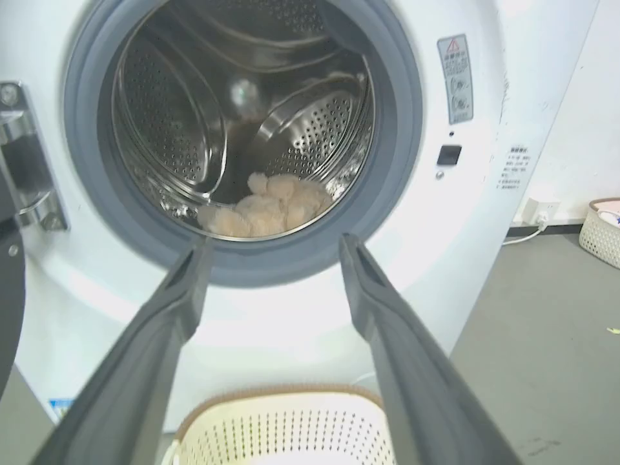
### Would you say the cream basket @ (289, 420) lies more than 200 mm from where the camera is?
Yes.

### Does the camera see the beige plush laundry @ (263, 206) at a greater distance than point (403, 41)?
Yes.

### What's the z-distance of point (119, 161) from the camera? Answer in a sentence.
Along the camera's viewing axis, point (119, 161) is 314 mm out.

